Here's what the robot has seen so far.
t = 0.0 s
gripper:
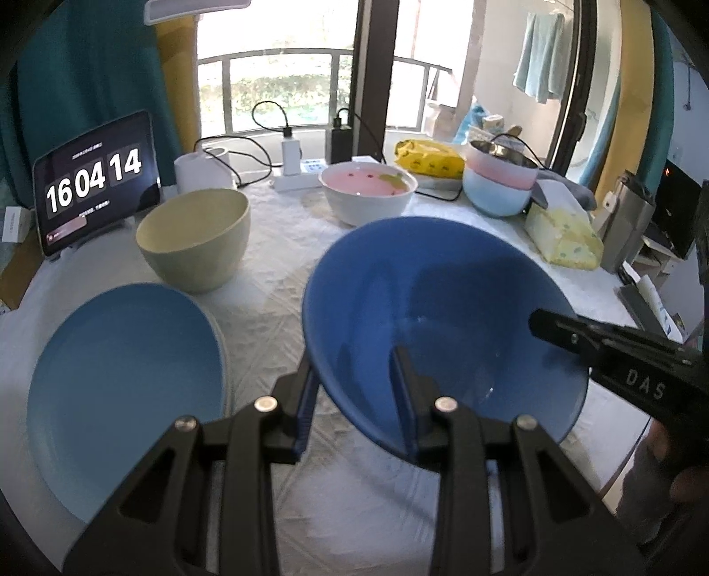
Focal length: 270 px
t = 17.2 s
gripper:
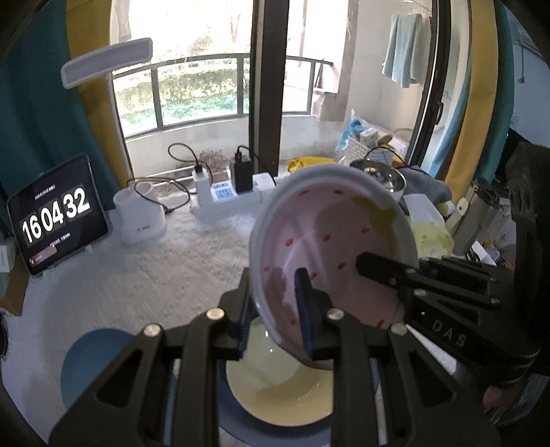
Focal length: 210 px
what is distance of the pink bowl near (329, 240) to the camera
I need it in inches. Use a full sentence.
The pink bowl near (329, 240) appears at a camera distance of 6.1 in.
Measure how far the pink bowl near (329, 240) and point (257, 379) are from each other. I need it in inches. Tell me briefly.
Straight-line distance, the pink bowl near (329, 240) to point (257, 379): 7.4 in.
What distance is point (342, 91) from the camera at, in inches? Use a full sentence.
From where the picture was taken, point (342, 91) is about 72.8 in away.
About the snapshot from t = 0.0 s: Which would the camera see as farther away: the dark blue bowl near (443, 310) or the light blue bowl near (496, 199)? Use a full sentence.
Given the dark blue bowl near (443, 310) and the light blue bowl near (496, 199), the farther one from the lens is the light blue bowl.
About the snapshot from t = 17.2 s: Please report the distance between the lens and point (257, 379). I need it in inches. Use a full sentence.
The depth of point (257, 379) is 7.8 in.
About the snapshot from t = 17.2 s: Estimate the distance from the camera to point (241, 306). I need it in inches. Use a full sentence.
The range from the camera to point (241, 306) is 3.4 in.
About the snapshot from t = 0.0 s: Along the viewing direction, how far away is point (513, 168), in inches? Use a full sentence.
The depth at point (513, 168) is 11.8 in.
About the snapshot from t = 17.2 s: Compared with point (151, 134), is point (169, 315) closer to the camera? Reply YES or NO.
YES.
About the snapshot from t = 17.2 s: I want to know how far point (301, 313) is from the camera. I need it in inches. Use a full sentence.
Point (301, 313) appears at a camera distance of 3.4 in.
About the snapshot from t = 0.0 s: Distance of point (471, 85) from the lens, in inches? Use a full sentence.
The range from the camera to point (471, 85) is 64.0 in.
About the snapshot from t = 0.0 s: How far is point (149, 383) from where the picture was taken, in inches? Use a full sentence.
From the lens, point (149, 383) is about 6.1 in away.
